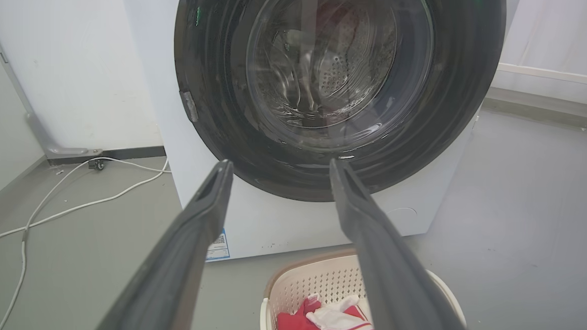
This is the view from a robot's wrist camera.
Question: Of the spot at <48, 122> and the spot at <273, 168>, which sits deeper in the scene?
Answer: The spot at <48, 122>

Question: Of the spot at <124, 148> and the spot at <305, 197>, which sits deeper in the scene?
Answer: The spot at <124, 148>

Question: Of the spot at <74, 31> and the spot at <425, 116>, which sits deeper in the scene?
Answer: The spot at <74, 31>

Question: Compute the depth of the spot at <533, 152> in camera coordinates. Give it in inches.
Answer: Roughly 41.7 inches

